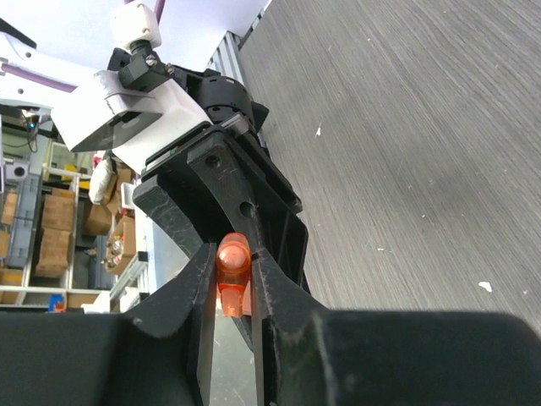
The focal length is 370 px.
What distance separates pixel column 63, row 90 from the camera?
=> Pixel column 63, row 90 is at a depth of 31.8 cm.
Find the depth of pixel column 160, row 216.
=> Measured from the camera, pixel column 160, row 216 is 21.1 cm away.
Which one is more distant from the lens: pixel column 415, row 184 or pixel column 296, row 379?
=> When pixel column 415, row 184 and pixel column 296, row 379 are compared by camera distance, the farther is pixel column 415, row 184.
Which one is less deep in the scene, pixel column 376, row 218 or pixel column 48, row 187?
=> Looking at pixel column 376, row 218 and pixel column 48, row 187, the camera sits closer to pixel column 376, row 218.
